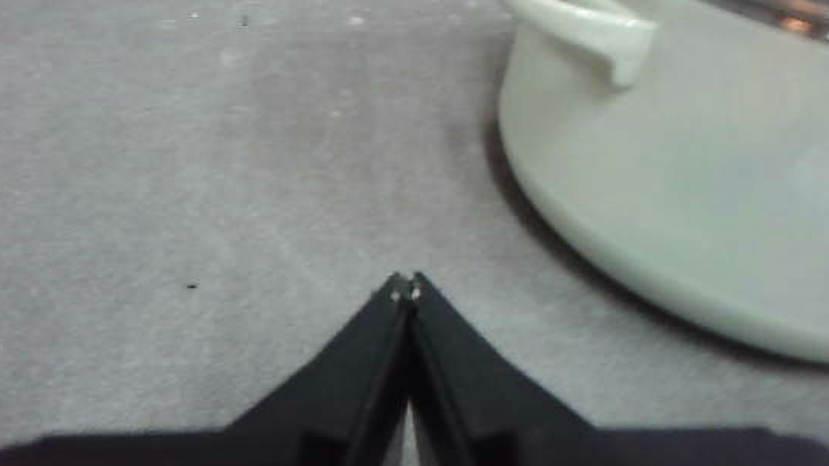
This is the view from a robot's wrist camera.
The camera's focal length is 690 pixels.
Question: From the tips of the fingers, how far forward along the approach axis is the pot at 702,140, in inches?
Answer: 4.1 inches

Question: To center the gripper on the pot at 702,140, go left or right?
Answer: Right

